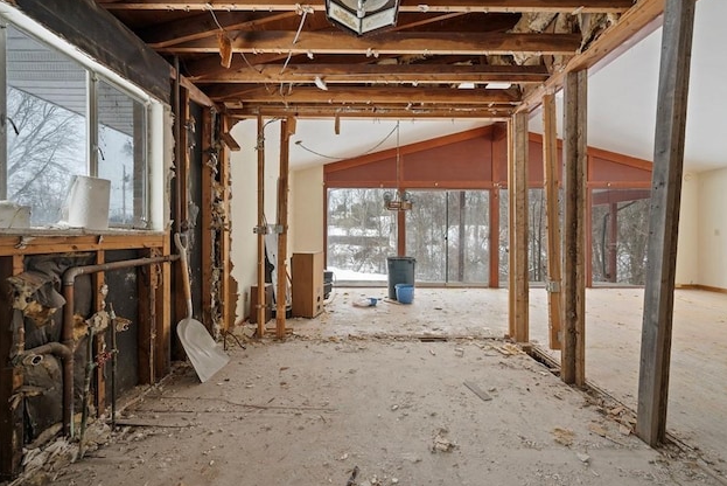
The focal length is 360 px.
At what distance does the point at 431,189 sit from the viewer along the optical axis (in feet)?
24.0

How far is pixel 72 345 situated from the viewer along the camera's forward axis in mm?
1742

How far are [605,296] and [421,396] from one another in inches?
220

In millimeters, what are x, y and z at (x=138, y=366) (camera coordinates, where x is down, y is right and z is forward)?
(813, -1486, 2379)

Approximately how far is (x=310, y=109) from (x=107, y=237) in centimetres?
226

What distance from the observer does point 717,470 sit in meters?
1.55

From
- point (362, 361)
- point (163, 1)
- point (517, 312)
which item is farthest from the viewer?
point (517, 312)

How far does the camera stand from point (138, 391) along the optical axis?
2.28 metres

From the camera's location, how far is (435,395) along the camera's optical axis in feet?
7.48

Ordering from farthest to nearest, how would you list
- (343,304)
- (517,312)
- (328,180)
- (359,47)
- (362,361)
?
(328,180)
(343,304)
(517,312)
(362,361)
(359,47)

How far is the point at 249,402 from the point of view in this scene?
7.19 feet

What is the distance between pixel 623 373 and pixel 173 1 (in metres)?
3.83

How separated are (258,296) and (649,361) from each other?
3.13 metres

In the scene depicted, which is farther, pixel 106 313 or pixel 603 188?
pixel 603 188

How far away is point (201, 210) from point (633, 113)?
19.8 feet

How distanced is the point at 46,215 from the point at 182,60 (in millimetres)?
1687

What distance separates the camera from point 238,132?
429 cm

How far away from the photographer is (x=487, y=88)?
3328 millimetres

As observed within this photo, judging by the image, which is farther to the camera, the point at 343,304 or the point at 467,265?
the point at 467,265

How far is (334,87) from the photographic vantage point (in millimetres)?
3323

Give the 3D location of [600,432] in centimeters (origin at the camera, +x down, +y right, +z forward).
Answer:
(98, 123, 183)

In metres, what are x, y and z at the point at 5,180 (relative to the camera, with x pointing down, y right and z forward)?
(-0.25, -1.46, 1.47)

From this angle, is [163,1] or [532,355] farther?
[532,355]
